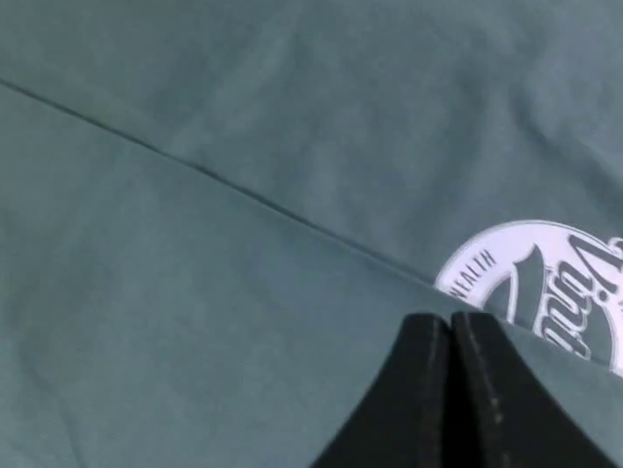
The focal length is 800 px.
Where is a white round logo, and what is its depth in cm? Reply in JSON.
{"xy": [525, 253], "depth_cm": 28.5}
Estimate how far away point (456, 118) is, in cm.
30.2
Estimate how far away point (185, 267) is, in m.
0.270
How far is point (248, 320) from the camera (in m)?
0.265
